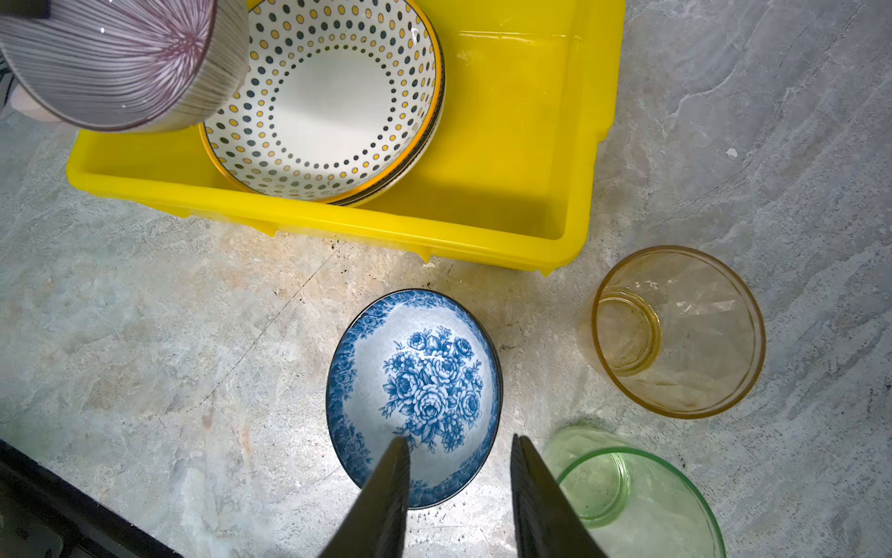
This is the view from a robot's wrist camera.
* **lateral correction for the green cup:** right 11.1 centimeters
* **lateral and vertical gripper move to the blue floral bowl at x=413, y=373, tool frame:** left 3.2 centimeters, then down 8.2 centimeters
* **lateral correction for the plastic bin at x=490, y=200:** right 3.2 centimeters
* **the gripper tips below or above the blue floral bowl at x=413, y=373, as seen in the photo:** below
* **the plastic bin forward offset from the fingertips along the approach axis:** 21.5 centimeters
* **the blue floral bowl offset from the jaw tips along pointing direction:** 11.9 centimeters
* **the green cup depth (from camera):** 22.9 centimeters
